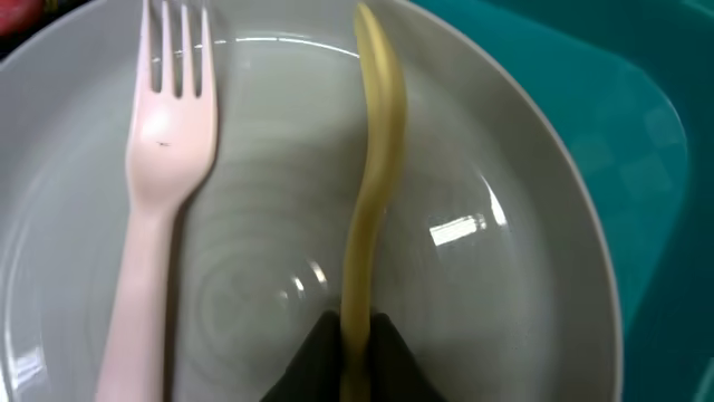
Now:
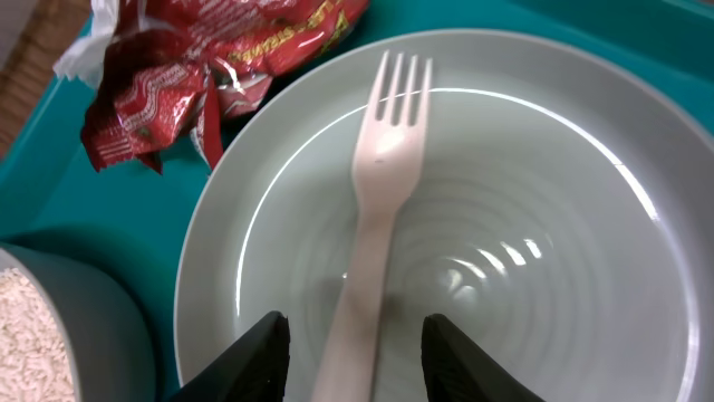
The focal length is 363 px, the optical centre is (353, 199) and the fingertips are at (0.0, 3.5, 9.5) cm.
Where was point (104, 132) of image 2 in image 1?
out of view
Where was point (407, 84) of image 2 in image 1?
[182, 36]
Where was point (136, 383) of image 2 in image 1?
out of view
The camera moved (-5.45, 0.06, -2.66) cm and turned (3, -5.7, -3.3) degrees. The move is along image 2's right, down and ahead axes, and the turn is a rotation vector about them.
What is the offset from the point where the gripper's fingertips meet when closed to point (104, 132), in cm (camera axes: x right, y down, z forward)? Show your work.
In image 1: out of view, so can't triangulate
Depth by eye ~ 12.7 cm
Right of the camera = (x - centre x) * depth / focal length = (104 - 353) * 12.7 / 363 = -8.7 cm
Down from the camera = (y - centre y) * depth / focal length = (132 - 199) * 12.7 / 363 = -2.3 cm
From the fingertips = (right, down, depth) - fingertips = (-8.7, -2.3, 12.7) - (0.0, 3.5, 9.5) = (-8.7, -5.8, 3.2) cm
Between the fingers? no
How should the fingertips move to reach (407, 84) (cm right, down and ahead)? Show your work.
In image 1: (182, 36)
Lens distortion: small
Corrected for the turn = (182, 36) rotated by (-3, 5.7, 3.3) degrees = (236, 56)
Shift in x = 236 - 407 = -171 px
Pixels from centre = 236 - 353 = -117 px
Depth = (focal length * move right - pixels from centre * move ahead) / shift = (363 * (-5.45) - (-117) * (-2.66)) / (-171) = (-1978.35 - 311.22) / (-171) = -2289.57 / (-171) = 13.4 cm
Right of the camera = (x - centre x) * depth / focal length = (407 - 353) * 13.4 / 363 = 2.0 cm
Down from the camera = (y - centre y) * depth / focal length = (84 - 199) * 13.4 / 363 = -4.2 cm
From the fingertips = (right, down, depth) - fingertips = (2.0, -4.2, 13.4) - (0.0, 3.5, 9.5) = (2.0, -7.7, 3.9) cm
Between the fingers? no
